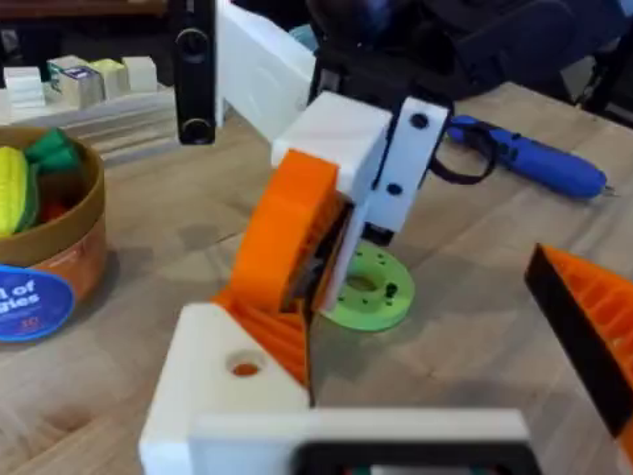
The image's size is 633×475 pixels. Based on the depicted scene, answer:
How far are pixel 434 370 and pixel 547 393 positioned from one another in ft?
0.279

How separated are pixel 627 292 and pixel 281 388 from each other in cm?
10.3

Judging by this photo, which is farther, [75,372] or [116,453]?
[75,372]

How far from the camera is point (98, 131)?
500 millimetres

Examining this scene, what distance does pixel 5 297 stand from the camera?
0.917ft

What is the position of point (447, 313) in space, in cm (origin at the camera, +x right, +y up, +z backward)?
(11.1, -6.4, -40.7)

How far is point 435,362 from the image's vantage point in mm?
364

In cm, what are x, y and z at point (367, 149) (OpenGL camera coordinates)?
(1.9, 3.3, -18.1)

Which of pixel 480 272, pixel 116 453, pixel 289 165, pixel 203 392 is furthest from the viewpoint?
pixel 480 272

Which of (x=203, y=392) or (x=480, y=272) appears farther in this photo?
(x=480, y=272)

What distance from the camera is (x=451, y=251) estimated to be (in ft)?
1.568

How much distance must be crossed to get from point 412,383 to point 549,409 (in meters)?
0.099

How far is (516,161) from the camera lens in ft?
2.017

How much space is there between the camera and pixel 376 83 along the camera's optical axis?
206 mm

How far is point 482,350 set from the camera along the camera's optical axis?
0.381m

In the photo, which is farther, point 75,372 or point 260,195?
point 260,195

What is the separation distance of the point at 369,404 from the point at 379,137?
202 mm

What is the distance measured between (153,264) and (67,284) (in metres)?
0.096

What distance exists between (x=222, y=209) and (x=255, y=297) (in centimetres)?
33.9

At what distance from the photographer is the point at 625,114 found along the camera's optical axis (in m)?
1.613

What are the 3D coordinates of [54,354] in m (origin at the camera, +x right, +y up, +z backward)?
(-0.175, -0.078, -0.317)

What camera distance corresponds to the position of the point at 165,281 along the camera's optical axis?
1.265 ft

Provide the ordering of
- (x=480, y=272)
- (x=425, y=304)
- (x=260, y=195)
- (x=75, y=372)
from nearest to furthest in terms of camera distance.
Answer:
1. (x=75, y=372)
2. (x=425, y=304)
3. (x=480, y=272)
4. (x=260, y=195)
